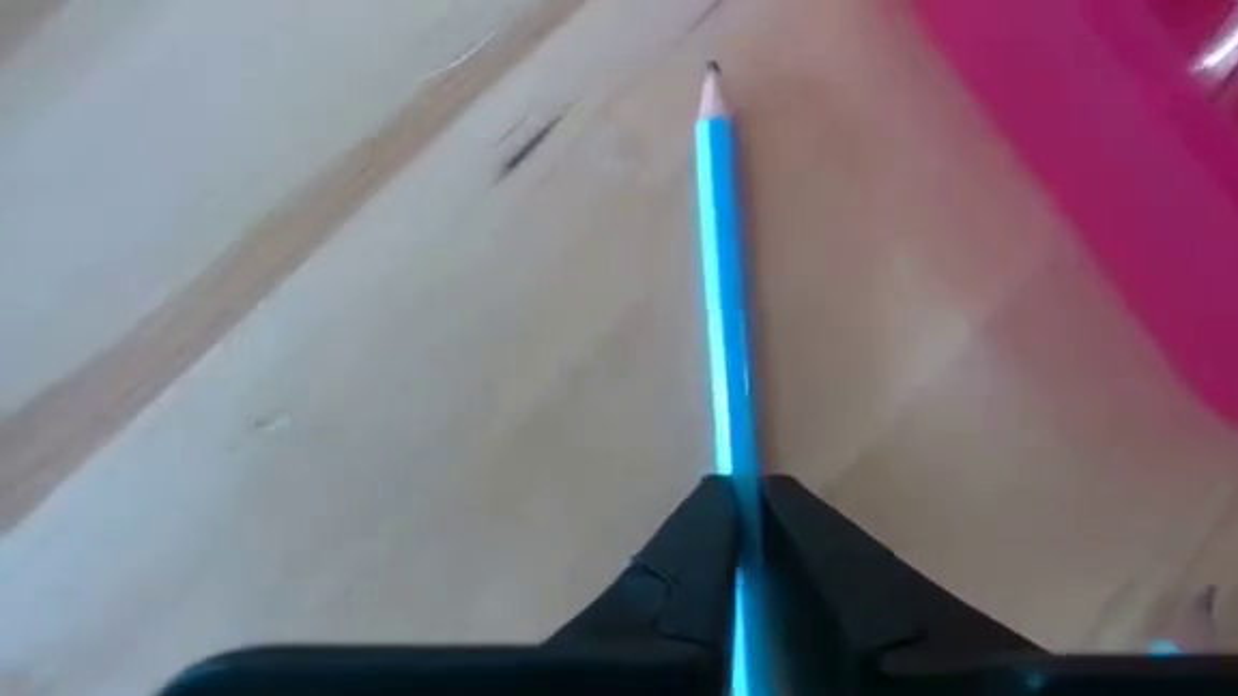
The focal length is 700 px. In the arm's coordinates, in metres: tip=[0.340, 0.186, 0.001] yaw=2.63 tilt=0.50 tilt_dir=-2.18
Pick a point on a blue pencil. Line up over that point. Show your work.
Blue pencil: pixel (723, 256)
Where the gripper would land: (756, 513)
Error right in the image ≈ -0.005 m
Error up in the image ≈ 0.038 m
Image right, in the arm's axes = (cos(yaw), sin(yaw)) = (cos(2.63), sin(2.63)) = (-0.872, 0.490)
Image up, in the arm's axes = (-sin(yaw), cos(yaw)) = (-0.490, -0.872)
Move = error right × image right + error up × image up = -0.005 × (-0.872, 0.490) + 0.038 × (-0.490, -0.872) = (-0.014, -0.036) m
Goal = tip + move = (0.340, 0.186) + (-0.014, -0.036) = (0.326, 0.150) m
Distance to move = √((-0.014)² + (-0.036)²) = 0.039 m
Lined up before moving (within 0.02 m)? 0.039 ≥ 0.02, so no
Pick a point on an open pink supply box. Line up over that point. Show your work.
Open pink supply box: pixel (1163, 205)
Where the gripper would land: (756, 513)
Error right in the image ≈ 0.068 m
Error up in the image ≈ 0.050 m
Image right, in the arm's axes = (cos(yaw), sin(yaw)) = (cos(2.63), sin(2.63)) = (-0.872, 0.490)
Image up, in the arm's axes = (-sin(yaw), cos(yaw)) = (-0.490, -0.872)
Move = error right × image right + error up × image up = 0.068 × (-0.872, 0.490) + 0.050 × (-0.490, -0.872) = (-0.084, -0.010) m
Goal = tip + move = (0.340, 0.186) + (-0.084, -0.010) = (0.256, 0.176) m
Distance to move = √((-0.084)² + (-0.010)²) = 0.085 m
Lined up before moving (within 0.02 m)? 0.085 ≥ 0.02, so no
